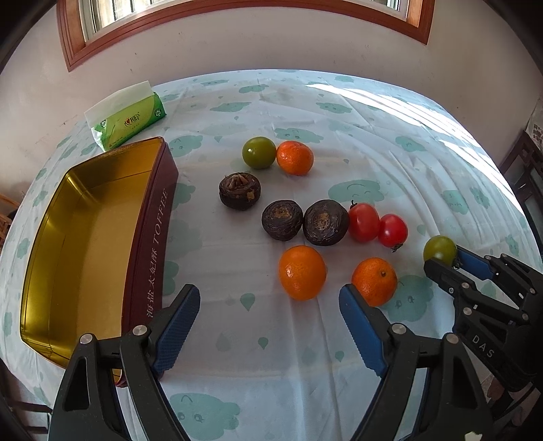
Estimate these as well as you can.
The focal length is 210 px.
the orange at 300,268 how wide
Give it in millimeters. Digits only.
34
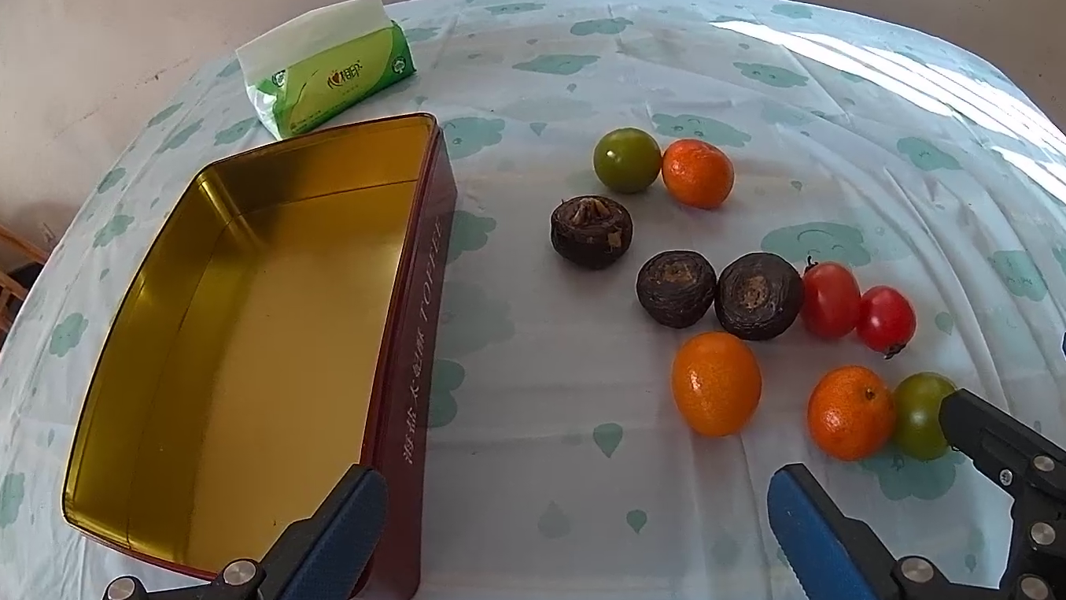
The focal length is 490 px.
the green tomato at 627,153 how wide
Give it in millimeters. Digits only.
36
